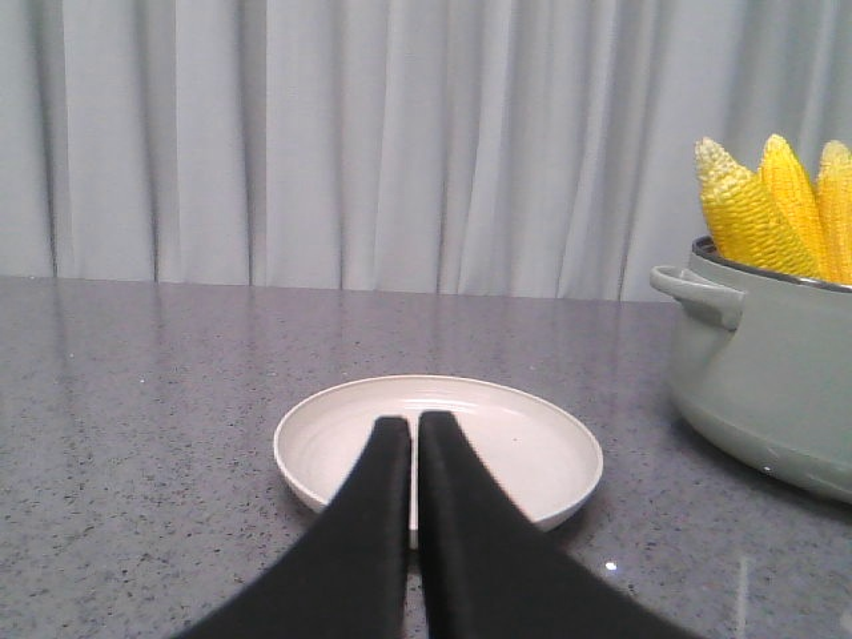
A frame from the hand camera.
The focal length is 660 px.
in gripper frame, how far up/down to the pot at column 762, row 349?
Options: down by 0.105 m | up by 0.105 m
down by 0.105 m

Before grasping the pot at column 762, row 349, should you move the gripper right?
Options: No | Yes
Yes

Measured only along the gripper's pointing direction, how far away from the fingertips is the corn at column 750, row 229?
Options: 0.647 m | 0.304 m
0.304 m

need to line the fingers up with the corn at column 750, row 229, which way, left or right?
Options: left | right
right

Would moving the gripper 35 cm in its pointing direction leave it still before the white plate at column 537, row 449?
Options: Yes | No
No

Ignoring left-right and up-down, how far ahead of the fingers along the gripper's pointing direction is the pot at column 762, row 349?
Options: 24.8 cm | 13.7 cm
24.8 cm

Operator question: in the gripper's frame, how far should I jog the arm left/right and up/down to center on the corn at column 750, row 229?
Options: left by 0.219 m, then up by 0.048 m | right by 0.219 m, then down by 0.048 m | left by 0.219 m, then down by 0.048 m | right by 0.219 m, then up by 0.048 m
right by 0.219 m, then down by 0.048 m

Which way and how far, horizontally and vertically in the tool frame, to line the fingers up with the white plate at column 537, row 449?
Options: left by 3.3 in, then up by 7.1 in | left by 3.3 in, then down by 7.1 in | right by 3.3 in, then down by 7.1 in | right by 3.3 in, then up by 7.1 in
right by 3.3 in, then down by 7.1 in

